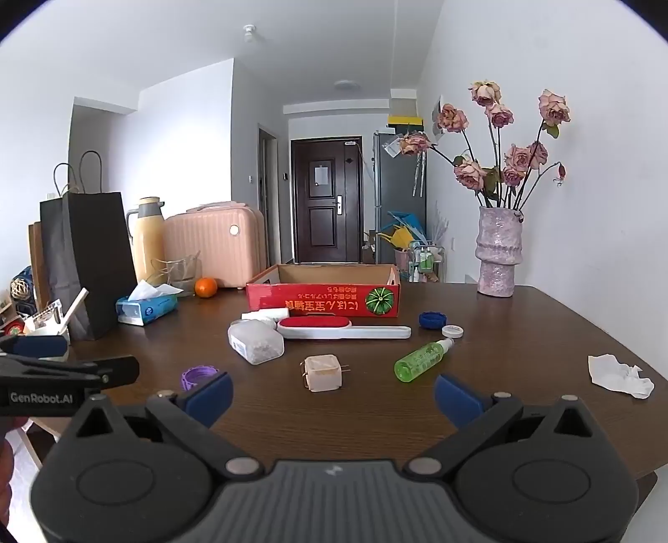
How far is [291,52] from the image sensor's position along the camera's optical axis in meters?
2.420

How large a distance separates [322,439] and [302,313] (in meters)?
0.379

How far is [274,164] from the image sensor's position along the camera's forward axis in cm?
415.2

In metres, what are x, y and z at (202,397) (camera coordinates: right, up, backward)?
(-0.048, -0.034, -0.101)

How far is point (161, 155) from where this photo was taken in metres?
2.794

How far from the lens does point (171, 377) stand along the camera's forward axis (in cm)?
41.0

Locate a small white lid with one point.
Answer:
(453, 331)

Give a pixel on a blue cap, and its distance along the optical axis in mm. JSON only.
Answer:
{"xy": [432, 320], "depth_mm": 562}

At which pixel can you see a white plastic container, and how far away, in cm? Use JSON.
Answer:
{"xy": [256, 343], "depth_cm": 45.2}

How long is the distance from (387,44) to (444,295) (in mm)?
2893

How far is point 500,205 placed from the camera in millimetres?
692

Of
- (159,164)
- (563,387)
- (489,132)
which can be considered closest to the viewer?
(563,387)

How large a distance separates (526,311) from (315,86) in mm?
4140

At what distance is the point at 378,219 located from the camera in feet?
10.756

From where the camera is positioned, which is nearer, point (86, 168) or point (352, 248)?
point (86, 168)

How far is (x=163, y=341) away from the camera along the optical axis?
1.738 ft

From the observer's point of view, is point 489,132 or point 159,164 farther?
point 159,164

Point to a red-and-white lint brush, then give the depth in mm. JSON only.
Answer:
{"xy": [342, 328], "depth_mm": 525}

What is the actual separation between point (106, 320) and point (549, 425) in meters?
0.774

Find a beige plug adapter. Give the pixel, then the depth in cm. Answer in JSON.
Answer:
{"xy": [322, 373], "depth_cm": 38.1}

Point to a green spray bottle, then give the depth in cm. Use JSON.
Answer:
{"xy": [422, 360], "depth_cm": 40.7}

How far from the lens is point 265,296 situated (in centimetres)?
65.3

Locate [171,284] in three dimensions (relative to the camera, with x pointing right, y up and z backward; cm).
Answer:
(-46.5, 4.8, -79.5)
